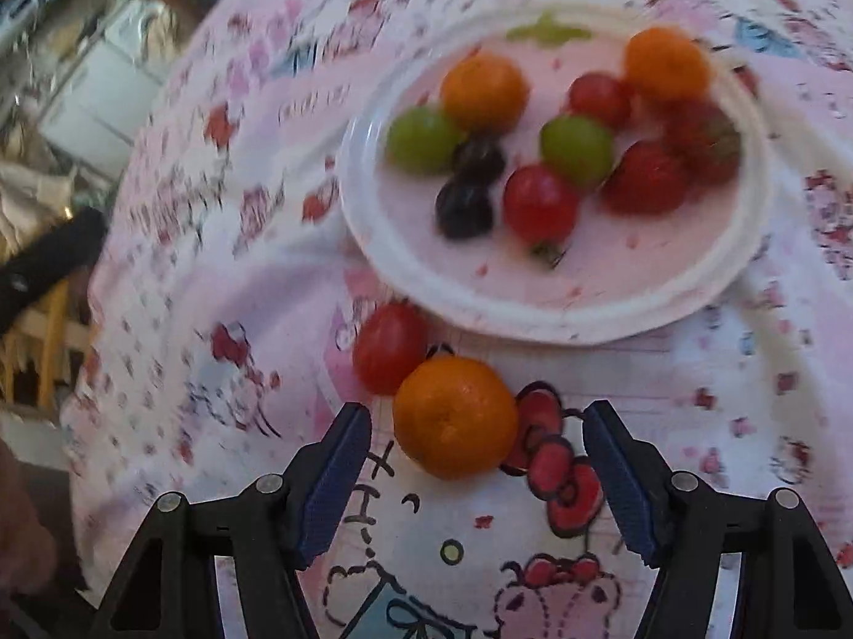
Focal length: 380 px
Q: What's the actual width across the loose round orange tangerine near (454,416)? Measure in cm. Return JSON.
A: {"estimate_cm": 4.2}
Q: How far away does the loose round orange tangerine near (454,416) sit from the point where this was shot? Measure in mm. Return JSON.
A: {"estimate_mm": 113}
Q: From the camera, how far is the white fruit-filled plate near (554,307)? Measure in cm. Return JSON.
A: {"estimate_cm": 13.1}
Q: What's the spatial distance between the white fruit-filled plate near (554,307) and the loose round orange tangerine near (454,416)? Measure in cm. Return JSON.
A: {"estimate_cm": 5.1}
